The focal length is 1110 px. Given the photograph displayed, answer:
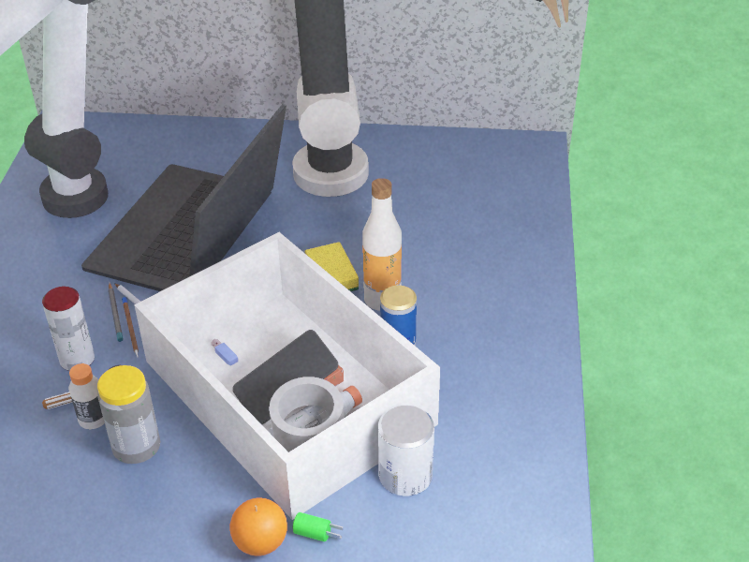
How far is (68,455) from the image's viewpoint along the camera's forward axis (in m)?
1.564

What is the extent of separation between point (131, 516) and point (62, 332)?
0.308 metres

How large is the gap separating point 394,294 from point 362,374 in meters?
0.144

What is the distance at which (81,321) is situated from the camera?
1.635 metres

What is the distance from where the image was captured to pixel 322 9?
5.830 ft

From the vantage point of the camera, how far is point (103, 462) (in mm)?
1555

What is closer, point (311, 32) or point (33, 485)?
point (33, 485)

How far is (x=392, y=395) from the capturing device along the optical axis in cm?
148.0

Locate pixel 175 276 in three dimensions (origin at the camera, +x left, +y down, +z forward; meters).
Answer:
(0.328, -0.007, 1.824)

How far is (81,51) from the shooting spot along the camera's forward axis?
5.991 feet

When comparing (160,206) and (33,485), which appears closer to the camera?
(33,485)

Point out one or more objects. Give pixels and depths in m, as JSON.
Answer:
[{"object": "can", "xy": [405, 450], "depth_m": 1.434}, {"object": "plug", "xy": [225, 352], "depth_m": 1.691}]

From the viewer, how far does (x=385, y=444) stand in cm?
144.6

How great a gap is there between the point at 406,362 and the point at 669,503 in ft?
3.585

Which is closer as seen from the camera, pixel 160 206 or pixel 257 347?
pixel 257 347

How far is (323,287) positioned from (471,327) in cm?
25.0

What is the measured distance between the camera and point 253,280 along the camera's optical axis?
1.740m

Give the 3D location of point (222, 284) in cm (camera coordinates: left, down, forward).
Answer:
(23.4, 0.5, 169.9)
